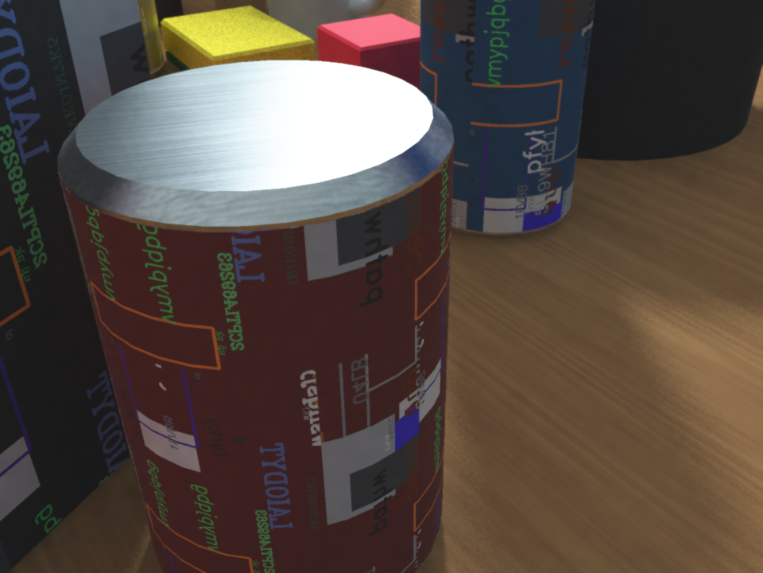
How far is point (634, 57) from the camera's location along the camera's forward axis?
1.207ft

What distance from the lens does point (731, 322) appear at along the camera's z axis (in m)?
0.281

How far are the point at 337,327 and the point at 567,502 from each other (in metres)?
0.107

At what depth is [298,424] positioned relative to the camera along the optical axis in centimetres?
14.7

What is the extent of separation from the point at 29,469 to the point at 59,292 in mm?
44

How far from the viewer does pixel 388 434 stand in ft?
0.520

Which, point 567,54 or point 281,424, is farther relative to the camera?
point 567,54

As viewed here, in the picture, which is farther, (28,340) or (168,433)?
(28,340)

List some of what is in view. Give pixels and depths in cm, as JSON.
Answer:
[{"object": "sponge", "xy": [231, 39], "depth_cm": 49.1}]

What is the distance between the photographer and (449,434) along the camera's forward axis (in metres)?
0.237

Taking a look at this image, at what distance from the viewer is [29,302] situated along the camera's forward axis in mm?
184

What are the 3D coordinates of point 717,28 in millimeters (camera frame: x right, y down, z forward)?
(152, -117, 366)

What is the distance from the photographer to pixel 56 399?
199mm

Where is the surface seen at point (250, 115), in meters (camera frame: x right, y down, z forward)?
(-0.025, -0.032, 0.152)

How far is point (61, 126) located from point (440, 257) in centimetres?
9.2

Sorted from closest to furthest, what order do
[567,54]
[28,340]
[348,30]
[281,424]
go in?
[281,424] → [28,340] → [567,54] → [348,30]

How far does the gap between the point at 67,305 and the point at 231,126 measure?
76 millimetres

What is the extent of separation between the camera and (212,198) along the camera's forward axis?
12.5 cm
